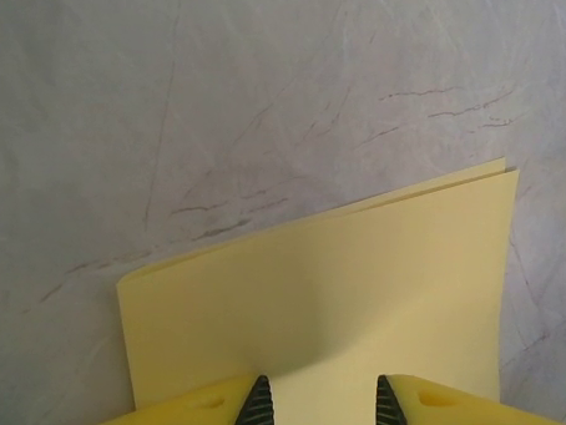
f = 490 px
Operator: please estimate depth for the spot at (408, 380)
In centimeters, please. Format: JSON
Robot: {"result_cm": 8.3}
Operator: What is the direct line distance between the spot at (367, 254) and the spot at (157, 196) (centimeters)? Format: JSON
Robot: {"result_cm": 4.6}
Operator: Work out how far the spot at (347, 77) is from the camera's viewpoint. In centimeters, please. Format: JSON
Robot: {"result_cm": 8.6}
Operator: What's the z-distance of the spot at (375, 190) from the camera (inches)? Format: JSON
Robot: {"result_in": 3.8}
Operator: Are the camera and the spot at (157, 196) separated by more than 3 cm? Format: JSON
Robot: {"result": true}
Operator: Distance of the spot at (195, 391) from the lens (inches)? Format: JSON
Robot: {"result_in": 3.2}
